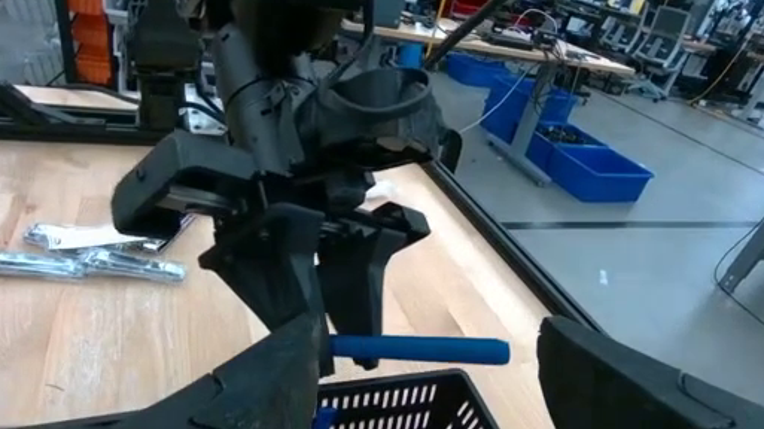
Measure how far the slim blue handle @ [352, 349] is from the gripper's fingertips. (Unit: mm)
approx. 121 mm
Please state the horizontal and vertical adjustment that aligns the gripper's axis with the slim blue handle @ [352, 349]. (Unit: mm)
23 mm to the left; 67 mm down
